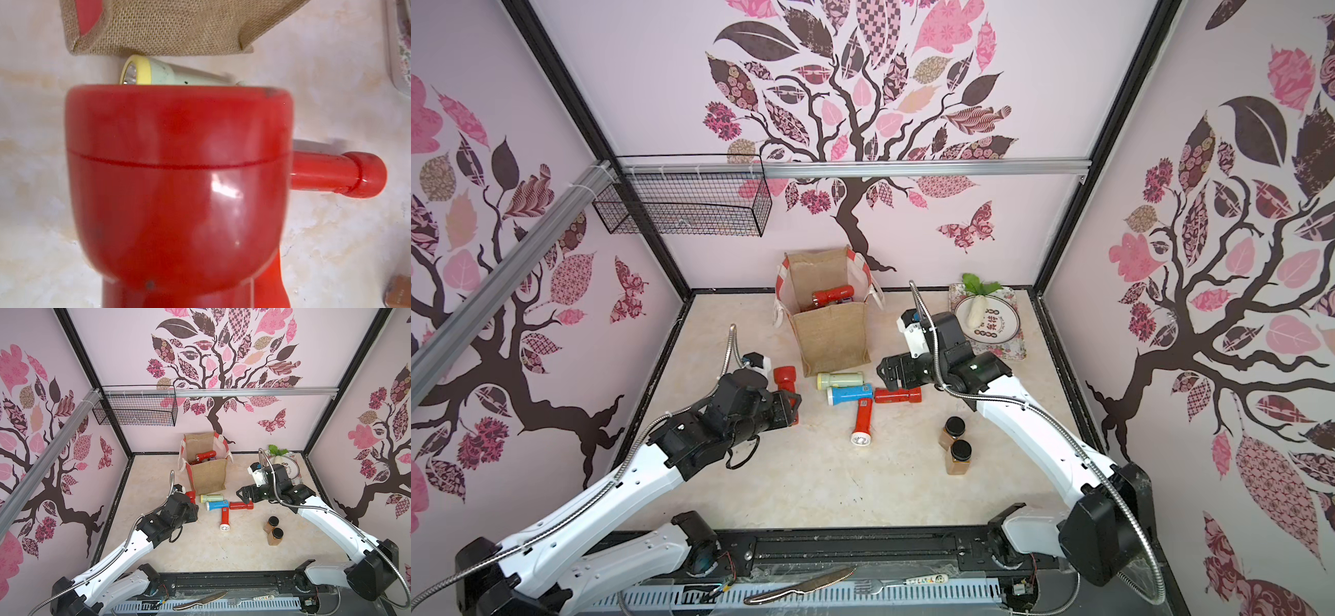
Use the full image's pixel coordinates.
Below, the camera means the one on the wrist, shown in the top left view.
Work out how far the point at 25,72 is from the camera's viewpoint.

around 0.229 m

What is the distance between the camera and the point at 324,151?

around 0.380 m

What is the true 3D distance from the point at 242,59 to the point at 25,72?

around 0.210 m

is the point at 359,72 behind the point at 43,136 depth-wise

yes

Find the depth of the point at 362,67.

around 0.450 m

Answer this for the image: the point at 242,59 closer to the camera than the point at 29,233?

no

